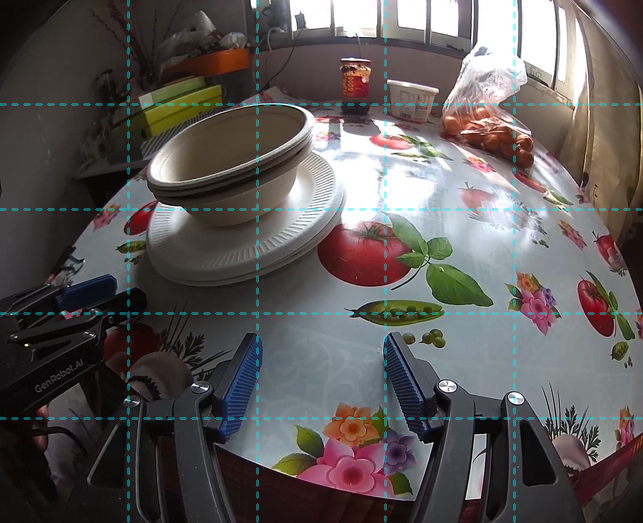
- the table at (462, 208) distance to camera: 212 mm.
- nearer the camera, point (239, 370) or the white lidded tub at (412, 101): Point (239, 370).
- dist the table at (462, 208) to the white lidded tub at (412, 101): 367 mm.
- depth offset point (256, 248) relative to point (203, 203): 29 mm.
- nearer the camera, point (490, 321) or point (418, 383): Point (418, 383).
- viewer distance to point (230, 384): 79 mm.
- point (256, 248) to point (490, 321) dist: 160 mm.
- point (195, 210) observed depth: 145 mm.
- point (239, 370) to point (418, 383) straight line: 68 mm.
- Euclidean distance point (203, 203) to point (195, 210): 23 mm.
